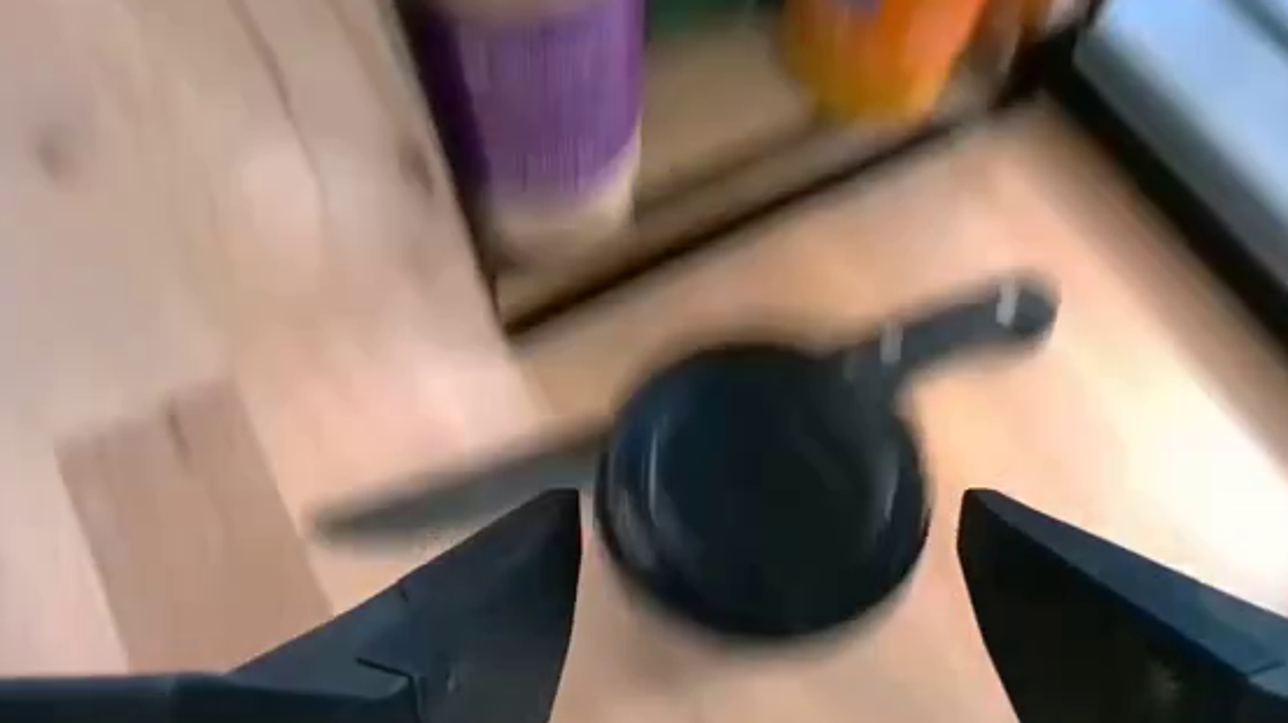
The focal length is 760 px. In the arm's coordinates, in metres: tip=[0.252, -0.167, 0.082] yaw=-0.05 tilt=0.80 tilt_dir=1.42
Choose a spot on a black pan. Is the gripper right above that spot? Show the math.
Black pan: at (757, 516)
Where the gripper would land: (773, 525)
Error right in the picture ≈ -0.002 m
Error up in the picture ≈ 0.002 m
Picture right, in the arm's axes = (cos(yaw), sin(yaw)) = (cos(-0.05), sin(-0.05)) = (0.999, -0.050)
Picture up, in the arm's axes = (-sin(yaw), cos(yaw)) = (0.050, 0.999)
Move = error right × picture right + error up × picture up = -0.002 × (0.999, -0.050) + 0.002 × (0.050, 0.999) = (-0.002, 0.002) m
Goal = tip + move = (0.252, -0.167) + (-0.002, 0.002) = (0.250, -0.165) m
Length of the move = √((-0.002)² + 0.002²) = 0.003 m
Lined up (within 0.02 m)? 0.003 < 0.02, so yes
